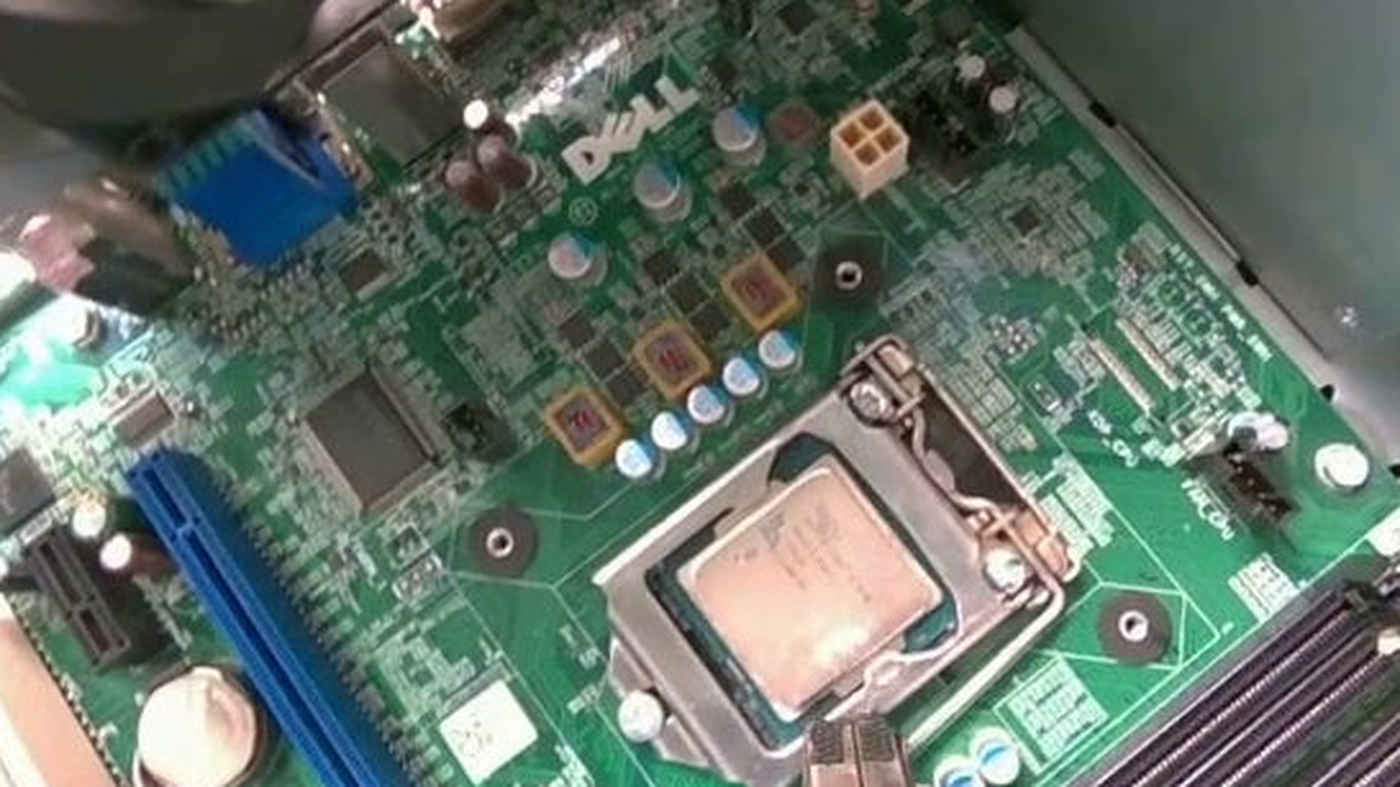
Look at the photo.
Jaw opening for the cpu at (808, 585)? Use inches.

roughly 1.3 in

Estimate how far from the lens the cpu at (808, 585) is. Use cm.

About 16.4 cm from the camera.

